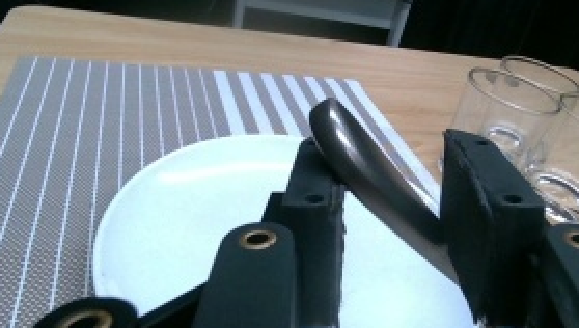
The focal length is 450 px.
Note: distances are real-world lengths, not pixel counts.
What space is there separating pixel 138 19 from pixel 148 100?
174 mm

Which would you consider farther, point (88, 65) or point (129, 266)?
point (88, 65)

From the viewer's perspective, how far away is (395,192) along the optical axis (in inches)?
3.64

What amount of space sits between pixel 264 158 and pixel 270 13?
1942 millimetres

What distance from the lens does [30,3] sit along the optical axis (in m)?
1.477

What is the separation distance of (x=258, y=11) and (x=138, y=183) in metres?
1.969

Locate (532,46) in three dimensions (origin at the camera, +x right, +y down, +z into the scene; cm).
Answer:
(83.9, -40.6, 144.5)

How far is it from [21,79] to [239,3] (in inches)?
61.27

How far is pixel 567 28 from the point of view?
1.377m

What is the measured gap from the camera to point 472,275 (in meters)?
0.080

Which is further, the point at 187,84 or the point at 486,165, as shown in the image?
the point at 187,84

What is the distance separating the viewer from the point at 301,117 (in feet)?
1.294

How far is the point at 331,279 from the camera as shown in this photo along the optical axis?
0.080m

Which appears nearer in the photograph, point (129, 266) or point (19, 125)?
point (129, 266)

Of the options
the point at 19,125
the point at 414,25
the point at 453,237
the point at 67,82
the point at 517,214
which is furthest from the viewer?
the point at 414,25

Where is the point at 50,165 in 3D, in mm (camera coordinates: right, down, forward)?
(-141, 0, 291)

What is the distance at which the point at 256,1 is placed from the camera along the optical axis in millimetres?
1855

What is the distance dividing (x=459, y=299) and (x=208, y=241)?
0.139 meters

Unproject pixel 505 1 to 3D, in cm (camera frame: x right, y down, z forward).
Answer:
(117.5, -89.0, 228.9)

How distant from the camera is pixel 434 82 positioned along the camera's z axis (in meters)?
0.525

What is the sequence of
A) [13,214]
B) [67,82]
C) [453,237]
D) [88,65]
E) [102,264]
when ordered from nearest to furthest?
[453,237]
[102,264]
[13,214]
[67,82]
[88,65]

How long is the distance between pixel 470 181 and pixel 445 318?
17.1 cm

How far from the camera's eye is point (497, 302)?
7.5 centimetres
